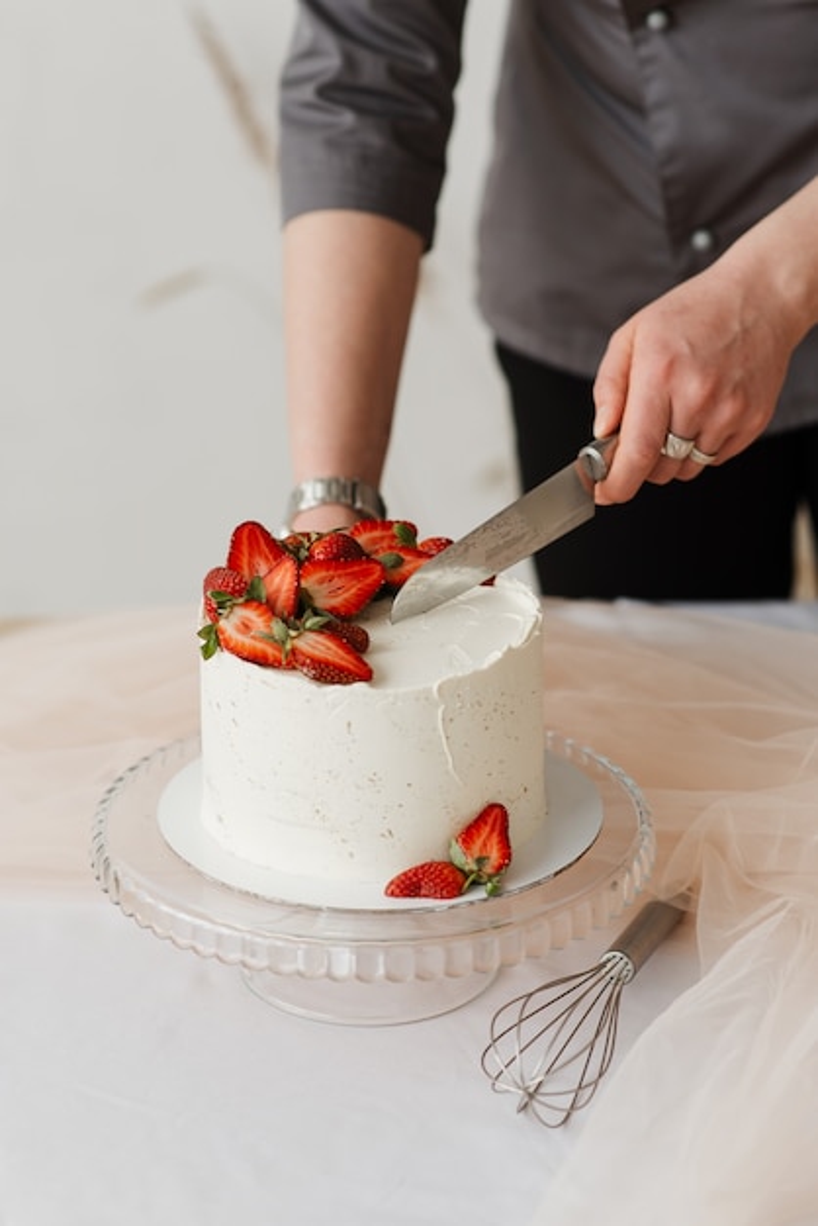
Give the depth of the metal whisk relative to the camera.
1.164 metres.

The wristwatch and the strawberry at (484, 847): which one is nearer to the camera?
The strawberry.

Could you check if the glass cake stand is closer to the camera than 3 metres? Write 1 for yes and 0 for no.
1

